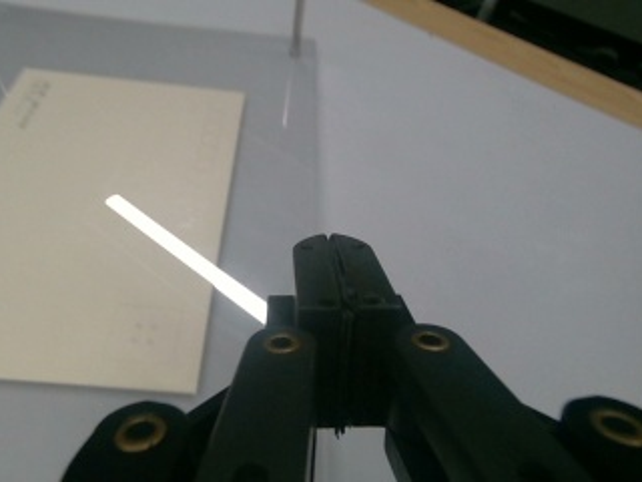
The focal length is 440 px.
- Depth-wise, the spot at pixel [227, 183] or the spot at pixel [315, 81]: which comes first? Answer in a sentence.
- I'd say the spot at pixel [227, 183].
- How far into the scene is the spot at pixel [221, 109], counting from the camera? A rough figure will do. Tell me briefly.
- Roughly 26 cm.
- Which would the camera see as farther away: the spot at pixel [622, 221] or the spot at pixel [95, 422]? Answer in a sentence.
- It would be the spot at pixel [622, 221].
- Estimate the distance that separates the spot at pixel [101, 95] and the spot at pixel [622, 221]. A rough figure will do. Tell me briefly.
- About 31 cm apart.
